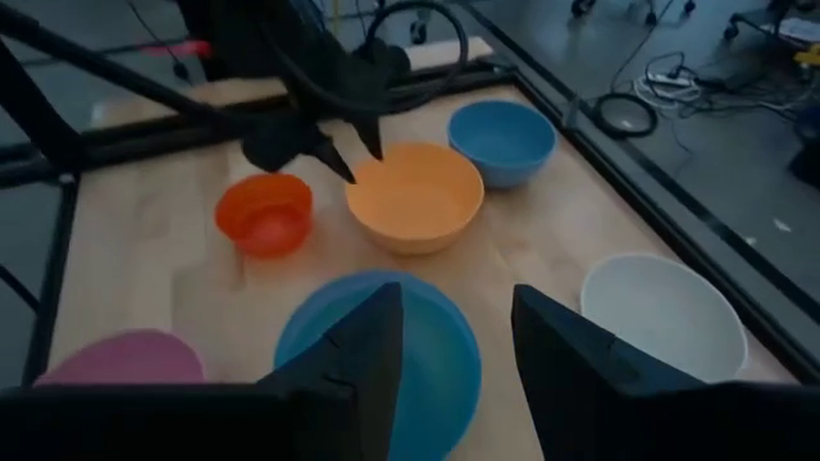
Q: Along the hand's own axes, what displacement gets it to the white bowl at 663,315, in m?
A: Right 0.259 metres, then down 0.187 metres, then forward 0.295 metres
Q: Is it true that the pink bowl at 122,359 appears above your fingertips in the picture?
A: No
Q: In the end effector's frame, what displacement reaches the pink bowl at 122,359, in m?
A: Left 0.279 metres, then down 0.187 metres, then forward 0.219 metres
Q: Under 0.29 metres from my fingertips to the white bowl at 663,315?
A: No
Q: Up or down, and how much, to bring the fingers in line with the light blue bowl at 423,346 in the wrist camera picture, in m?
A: Down 0.168 metres
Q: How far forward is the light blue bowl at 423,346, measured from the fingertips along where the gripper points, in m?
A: 0.215 metres
